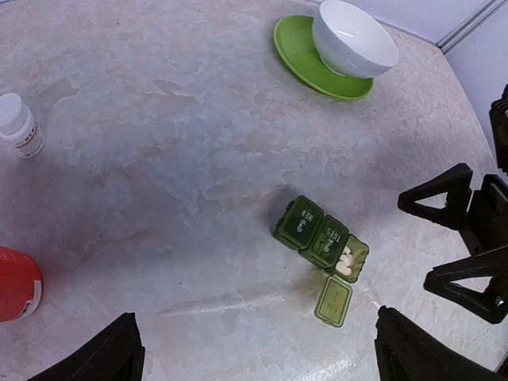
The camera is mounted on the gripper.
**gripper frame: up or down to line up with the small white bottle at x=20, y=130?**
Go up.

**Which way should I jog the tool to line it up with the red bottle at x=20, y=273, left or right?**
My answer: left.

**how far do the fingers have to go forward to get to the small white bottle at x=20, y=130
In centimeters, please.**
Roughly 9.9 centimeters.

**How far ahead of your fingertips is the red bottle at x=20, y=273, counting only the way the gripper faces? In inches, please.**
1.3 inches or so.

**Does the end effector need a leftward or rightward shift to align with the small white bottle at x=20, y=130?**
Hmm, left.

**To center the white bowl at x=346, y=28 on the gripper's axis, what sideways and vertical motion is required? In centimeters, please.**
The gripper should go 12.5 centimeters to the right and 14.4 centimeters up.

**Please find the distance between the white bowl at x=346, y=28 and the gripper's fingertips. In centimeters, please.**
Looks like 37.6 centimeters.

